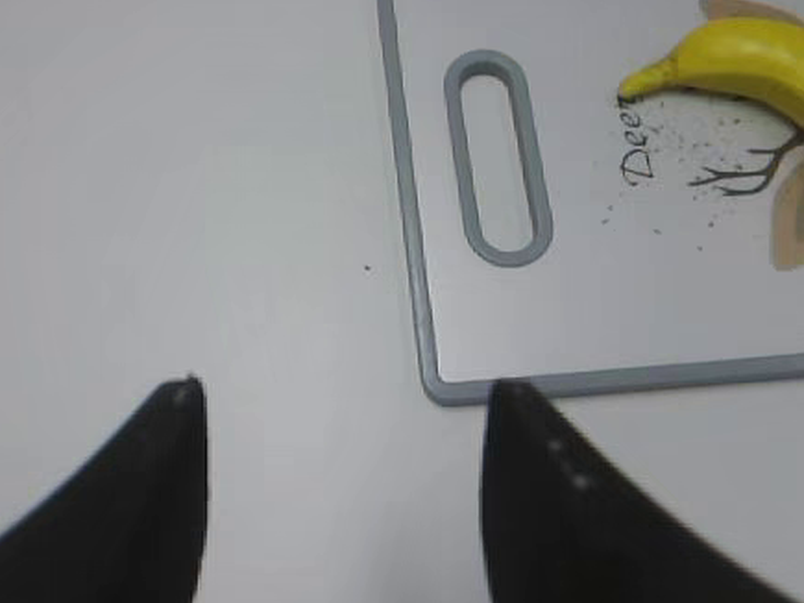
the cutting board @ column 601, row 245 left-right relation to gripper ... Right.
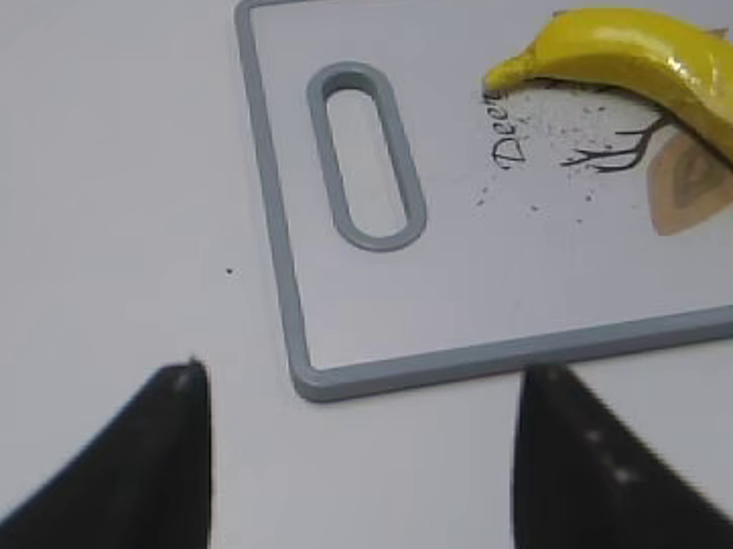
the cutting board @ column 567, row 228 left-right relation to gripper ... Right.
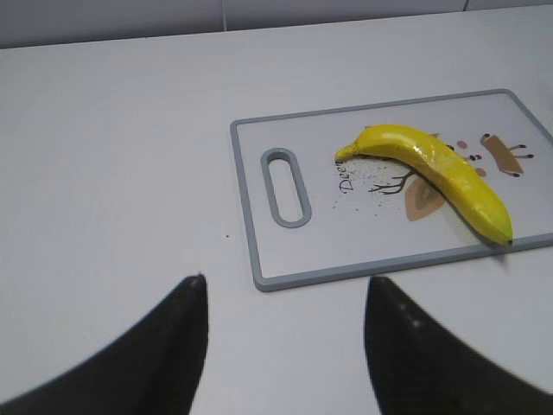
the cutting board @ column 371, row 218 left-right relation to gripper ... Right.
